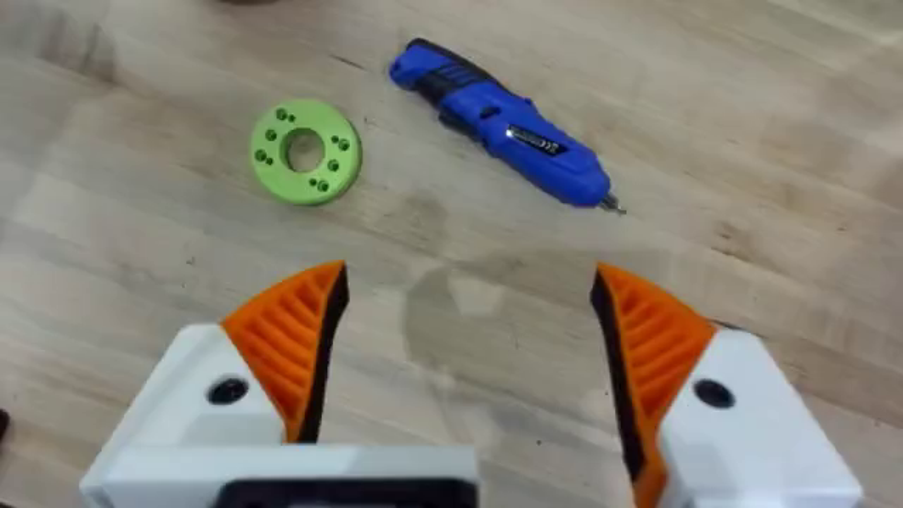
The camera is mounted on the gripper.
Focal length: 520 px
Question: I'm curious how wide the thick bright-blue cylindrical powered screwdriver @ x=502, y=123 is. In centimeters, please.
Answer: 5.2 cm

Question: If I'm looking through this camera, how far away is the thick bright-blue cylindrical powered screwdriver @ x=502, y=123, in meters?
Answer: 0.407 m

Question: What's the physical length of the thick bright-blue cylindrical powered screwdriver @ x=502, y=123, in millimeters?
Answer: 218 mm

